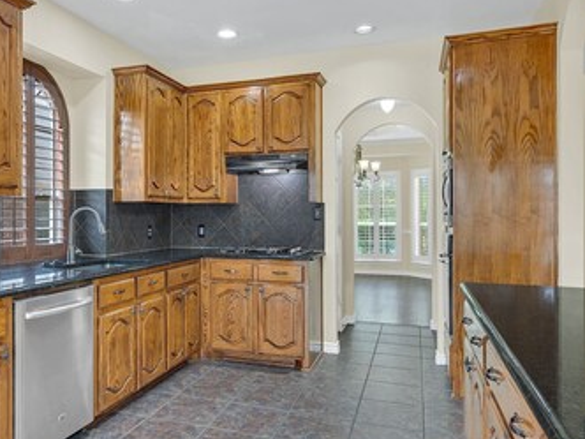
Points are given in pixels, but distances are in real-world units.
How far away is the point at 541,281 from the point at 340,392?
58.1 inches

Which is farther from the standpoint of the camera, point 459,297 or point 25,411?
point 459,297

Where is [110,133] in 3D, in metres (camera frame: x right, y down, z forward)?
(-1.46, -0.69, 3.69)

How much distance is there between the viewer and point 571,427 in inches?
34.0

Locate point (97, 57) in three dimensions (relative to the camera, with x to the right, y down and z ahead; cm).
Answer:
(-152, -126, 359)

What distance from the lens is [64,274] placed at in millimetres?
2673

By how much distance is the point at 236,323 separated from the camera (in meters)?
3.92

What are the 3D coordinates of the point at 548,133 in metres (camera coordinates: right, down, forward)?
(1.56, -0.54, 3.18)

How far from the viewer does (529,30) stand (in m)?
3.18

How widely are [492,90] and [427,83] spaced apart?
101 centimetres

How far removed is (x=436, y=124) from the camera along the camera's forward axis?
166 inches

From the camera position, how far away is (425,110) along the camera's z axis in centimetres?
421

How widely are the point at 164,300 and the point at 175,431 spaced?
3.21 ft

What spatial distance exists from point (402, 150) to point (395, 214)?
130 cm

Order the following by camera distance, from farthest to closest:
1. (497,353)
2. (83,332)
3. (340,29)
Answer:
(340,29)
(83,332)
(497,353)

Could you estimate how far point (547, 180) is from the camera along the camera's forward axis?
10.5 feet

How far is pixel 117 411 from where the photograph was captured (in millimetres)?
2946

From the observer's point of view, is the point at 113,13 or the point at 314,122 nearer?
the point at 113,13

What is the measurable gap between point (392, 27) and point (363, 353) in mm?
2739

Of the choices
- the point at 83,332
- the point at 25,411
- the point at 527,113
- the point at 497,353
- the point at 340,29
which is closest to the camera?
the point at 497,353

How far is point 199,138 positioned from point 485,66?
2.34 metres

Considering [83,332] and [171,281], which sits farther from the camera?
[171,281]

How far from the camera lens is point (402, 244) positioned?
1009 cm
